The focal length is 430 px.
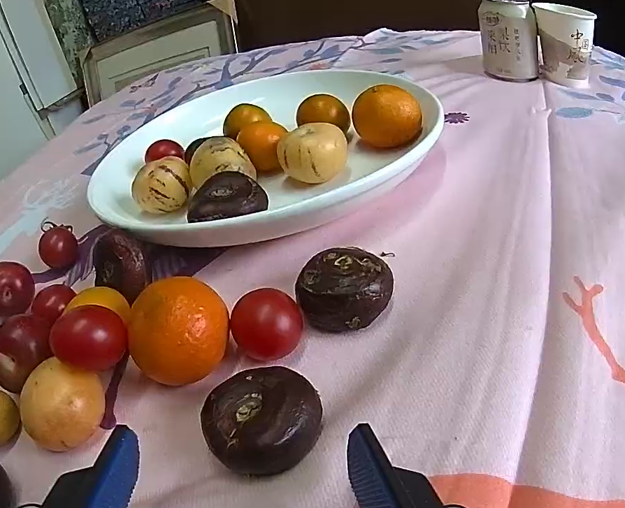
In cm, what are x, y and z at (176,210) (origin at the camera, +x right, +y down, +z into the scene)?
(-8.6, -2.9, 26.7)

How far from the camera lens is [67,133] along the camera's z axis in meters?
0.57

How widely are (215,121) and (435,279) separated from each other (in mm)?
274

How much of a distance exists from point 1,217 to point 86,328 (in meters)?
0.34

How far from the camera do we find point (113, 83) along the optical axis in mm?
1372

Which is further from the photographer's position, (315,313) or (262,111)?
(262,111)

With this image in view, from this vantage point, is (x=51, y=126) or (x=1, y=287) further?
(x=51, y=126)

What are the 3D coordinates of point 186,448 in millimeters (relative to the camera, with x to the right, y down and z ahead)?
(-46, 72, 144)

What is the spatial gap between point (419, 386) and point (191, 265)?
0.489 feet

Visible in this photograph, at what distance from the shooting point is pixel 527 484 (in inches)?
4.34

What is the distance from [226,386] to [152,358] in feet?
0.11

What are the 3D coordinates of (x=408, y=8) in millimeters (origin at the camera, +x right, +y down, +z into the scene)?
(292, -697, 1058)

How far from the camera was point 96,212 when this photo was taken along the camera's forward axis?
0.789 feet

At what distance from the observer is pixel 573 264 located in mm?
180

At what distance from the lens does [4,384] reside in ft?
0.53

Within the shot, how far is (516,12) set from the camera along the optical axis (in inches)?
14.26

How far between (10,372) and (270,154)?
7.91 inches

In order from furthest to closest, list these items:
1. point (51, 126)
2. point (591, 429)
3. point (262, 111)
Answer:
1. point (51, 126)
2. point (262, 111)
3. point (591, 429)

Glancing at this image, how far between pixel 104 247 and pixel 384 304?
5.73 inches

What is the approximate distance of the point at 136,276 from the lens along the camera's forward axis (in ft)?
0.68

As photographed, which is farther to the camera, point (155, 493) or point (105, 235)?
point (105, 235)

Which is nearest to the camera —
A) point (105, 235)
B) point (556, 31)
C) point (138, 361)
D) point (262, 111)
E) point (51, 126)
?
point (138, 361)

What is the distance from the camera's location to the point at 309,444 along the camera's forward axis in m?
0.13
